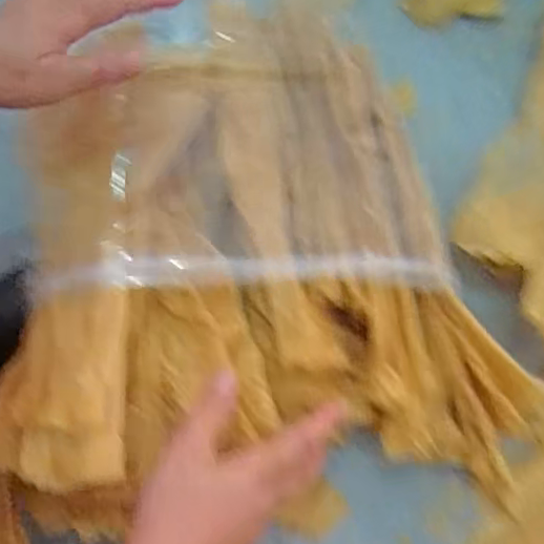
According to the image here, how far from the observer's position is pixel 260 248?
19.52 inches

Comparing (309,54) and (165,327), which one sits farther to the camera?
(309,54)

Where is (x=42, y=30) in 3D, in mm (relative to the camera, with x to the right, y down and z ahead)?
(-146, -152, 400)

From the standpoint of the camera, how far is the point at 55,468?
0.36m

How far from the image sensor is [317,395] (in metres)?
0.46

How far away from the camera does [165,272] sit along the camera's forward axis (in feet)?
1.42

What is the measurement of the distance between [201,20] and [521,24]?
35.8cm

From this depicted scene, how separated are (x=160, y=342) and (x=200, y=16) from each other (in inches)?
10.64

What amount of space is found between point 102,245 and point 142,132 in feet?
0.32

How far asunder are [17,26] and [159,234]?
0.527ft

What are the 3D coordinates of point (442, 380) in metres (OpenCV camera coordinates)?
(0.134, 0.086, 0.500)

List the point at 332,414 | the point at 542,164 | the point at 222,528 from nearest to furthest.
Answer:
the point at 222,528, the point at 332,414, the point at 542,164

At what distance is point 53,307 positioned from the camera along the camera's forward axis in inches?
16.62

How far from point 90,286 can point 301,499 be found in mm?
259

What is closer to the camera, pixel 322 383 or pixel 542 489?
pixel 322 383

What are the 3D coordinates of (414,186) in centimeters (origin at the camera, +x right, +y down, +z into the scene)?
(11.6, -7.0, 52.7)

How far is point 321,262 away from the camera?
459mm

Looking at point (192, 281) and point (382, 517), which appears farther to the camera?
point (382, 517)

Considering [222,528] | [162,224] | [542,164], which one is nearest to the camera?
[222,528]

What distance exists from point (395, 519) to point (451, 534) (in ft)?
0.16

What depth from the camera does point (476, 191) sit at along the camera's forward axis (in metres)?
0.62

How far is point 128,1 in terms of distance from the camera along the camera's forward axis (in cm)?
41.6

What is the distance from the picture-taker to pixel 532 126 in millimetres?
640
